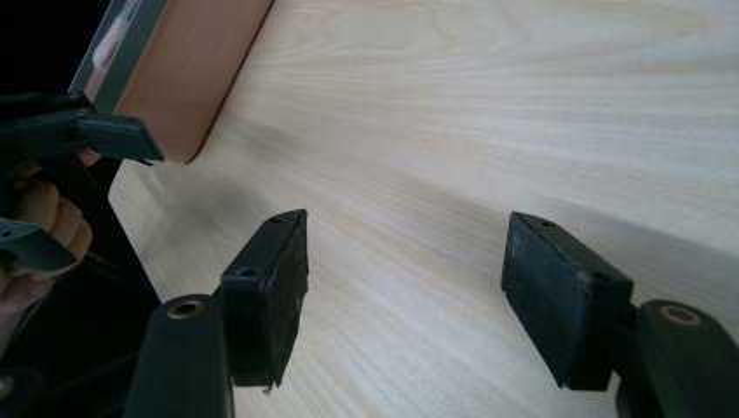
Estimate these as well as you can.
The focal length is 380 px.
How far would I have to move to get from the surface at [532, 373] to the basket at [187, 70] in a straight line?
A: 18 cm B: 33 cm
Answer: B
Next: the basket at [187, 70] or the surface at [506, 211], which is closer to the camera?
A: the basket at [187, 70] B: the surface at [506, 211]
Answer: B
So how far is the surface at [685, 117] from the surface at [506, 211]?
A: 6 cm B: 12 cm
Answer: A
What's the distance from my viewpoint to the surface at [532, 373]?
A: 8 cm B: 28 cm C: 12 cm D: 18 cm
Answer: C
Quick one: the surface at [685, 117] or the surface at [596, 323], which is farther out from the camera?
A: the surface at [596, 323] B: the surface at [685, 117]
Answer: B
